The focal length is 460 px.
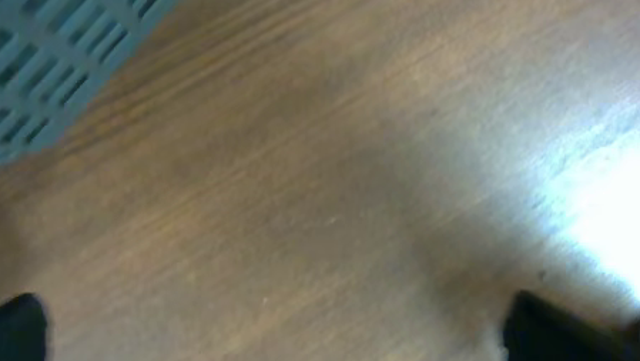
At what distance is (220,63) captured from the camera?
0.330 metres

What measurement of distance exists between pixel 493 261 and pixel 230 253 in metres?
0.184

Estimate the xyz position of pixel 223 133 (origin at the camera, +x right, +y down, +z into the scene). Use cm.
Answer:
(-7.0, -3.4, 32.8)

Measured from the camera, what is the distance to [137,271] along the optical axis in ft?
1.055

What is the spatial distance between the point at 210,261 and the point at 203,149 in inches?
3.14

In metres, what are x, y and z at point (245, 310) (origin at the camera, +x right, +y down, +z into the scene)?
(-0.052, 0.090, 0.324)

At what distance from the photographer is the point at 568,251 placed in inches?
13.23

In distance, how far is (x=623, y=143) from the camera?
13.42 inches

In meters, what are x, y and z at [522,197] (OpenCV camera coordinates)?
(0.142, 0.012, 0.336)

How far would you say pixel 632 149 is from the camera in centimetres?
34.1

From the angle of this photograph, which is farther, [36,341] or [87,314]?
[87,314]

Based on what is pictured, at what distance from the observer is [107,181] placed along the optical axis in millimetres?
323

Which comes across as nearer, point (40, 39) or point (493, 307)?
point (40, 39)

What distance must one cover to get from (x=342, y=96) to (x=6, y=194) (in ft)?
0.828

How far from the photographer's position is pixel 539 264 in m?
0.335

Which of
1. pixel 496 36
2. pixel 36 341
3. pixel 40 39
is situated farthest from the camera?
pixel 496 36

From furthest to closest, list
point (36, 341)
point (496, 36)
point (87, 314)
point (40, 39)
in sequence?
point (496, 36)
point (87, 314)
point (40, 39)
point (36, 341)

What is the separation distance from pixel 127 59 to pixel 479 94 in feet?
0.845

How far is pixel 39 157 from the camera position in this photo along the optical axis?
322 mm

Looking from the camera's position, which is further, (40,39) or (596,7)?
(596,7)

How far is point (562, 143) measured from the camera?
1.112 feet

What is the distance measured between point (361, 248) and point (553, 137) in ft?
0.523

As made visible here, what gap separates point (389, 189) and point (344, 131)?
2.03 inches
